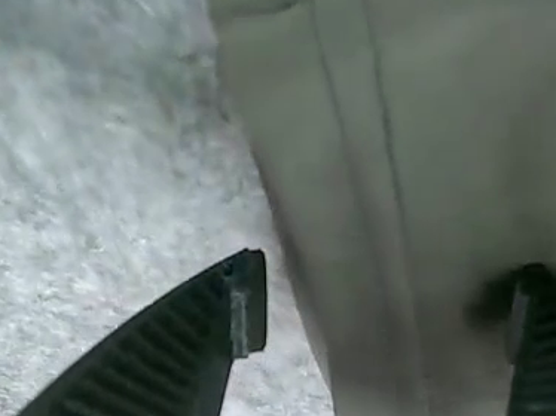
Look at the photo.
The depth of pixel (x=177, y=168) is 4.8 in.
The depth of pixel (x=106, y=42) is 4.2 in.
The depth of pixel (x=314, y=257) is 5.0 in.
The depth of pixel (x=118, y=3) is 4.0 in.
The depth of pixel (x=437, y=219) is 4.4 in.
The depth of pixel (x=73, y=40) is 4.2 in.
